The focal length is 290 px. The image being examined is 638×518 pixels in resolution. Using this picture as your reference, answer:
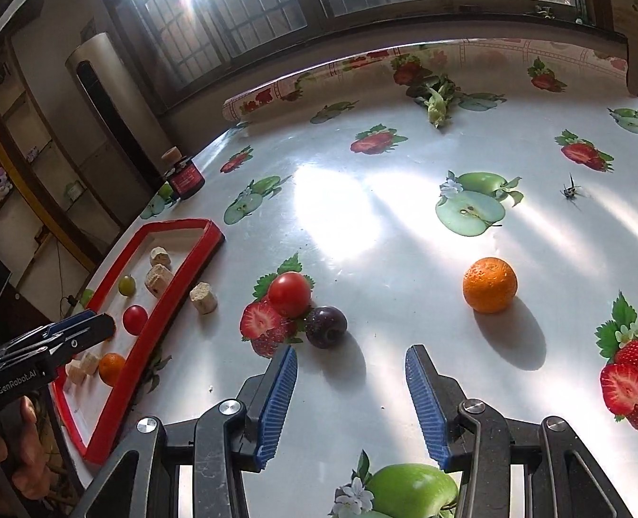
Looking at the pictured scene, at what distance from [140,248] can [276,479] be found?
1.334 ft

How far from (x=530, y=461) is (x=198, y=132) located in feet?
7.33

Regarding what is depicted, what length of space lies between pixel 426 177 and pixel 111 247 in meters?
1.81

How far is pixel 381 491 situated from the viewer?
0.378 feet

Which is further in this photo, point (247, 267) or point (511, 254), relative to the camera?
point (247, 267)

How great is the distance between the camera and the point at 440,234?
215 mm

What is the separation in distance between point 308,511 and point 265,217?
283mm

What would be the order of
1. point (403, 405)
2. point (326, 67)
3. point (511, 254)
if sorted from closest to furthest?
point (403, 405) < point (511, 254) < point (326, 67)

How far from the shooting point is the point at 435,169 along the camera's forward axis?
0.27 meters

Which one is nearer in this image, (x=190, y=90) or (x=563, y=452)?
(x=563, y=452)

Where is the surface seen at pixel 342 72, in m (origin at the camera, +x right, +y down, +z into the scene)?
(0.033, -0.344, 0.456)

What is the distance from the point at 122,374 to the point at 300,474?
0.614 feet

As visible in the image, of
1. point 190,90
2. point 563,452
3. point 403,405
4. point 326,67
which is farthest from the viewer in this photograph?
point 190,90

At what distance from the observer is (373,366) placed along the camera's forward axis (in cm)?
16.7

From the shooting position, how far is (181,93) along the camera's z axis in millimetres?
1702

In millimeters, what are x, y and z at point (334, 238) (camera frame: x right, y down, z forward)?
(13, -18, 257)

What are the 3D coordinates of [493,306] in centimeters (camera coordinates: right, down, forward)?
(10.1, 2.7, 14.7)

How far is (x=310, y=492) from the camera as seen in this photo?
0.417 feet

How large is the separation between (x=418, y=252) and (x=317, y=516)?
0.19m

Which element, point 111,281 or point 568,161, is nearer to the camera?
point 568,161

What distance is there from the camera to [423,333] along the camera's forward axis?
169 millimetres

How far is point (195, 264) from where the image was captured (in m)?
0.29

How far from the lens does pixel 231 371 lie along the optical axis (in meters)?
0.20
